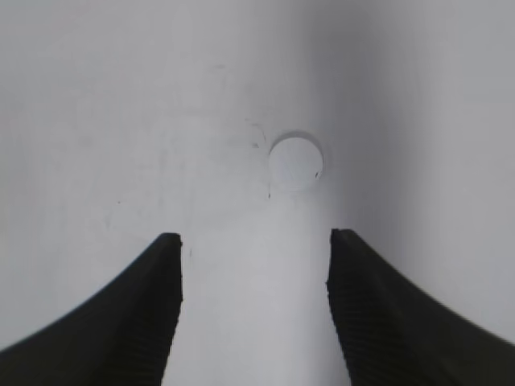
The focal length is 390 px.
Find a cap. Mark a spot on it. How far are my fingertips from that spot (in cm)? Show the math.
Where the fingertips would meet: pixel (255, 261), depth ≈ 12.1 cm
Cap: pixel (296, 161), depth ≈ 27.8 cm
Ahead = object depth - fingertip depth = 27.8 - 12.1 = 15.7 cm
Right of the fingertips ≈ 2.7 cm
Down from the fingertips ≈ -3.8 cm
Distance = √(ahead² + right² + down²) = √(15.7² + 2.7² + (-3.8)²) = 16.4 cm
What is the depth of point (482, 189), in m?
0.27
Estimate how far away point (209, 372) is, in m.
0.31
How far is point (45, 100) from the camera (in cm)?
29.9
